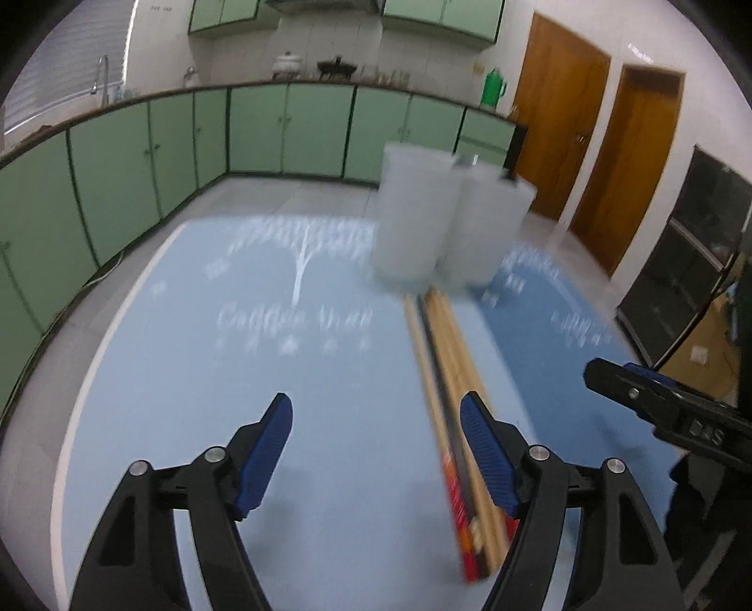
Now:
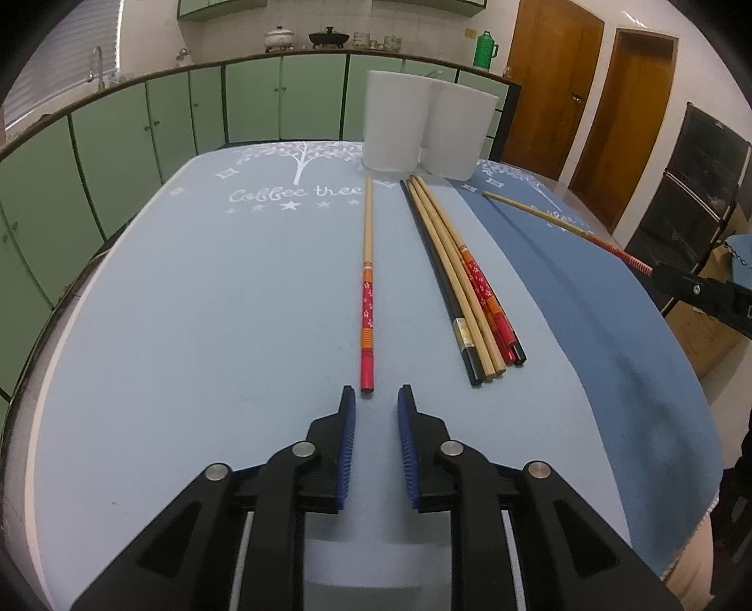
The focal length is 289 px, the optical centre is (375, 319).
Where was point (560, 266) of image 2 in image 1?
[577, 408]
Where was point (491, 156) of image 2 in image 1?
hidden
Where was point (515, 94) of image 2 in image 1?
[521, 136]
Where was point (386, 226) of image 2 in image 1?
[402, 387]
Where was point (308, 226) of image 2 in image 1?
[313, 387]
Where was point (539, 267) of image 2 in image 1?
[557, 418]
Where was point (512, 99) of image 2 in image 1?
[517, 141]
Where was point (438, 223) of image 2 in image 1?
[460, 381]
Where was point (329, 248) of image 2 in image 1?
[339, 428]
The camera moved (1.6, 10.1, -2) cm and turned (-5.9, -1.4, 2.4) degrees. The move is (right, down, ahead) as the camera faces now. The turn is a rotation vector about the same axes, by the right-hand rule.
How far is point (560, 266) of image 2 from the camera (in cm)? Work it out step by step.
Match in image 1: (577, 408)
Lens distortion: too large to triangulate
Depth ≈ 22.7 cm
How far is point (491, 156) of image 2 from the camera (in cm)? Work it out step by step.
Match in image 1: hidden, so can't triangulate
Depth ≈ 177.9 cm
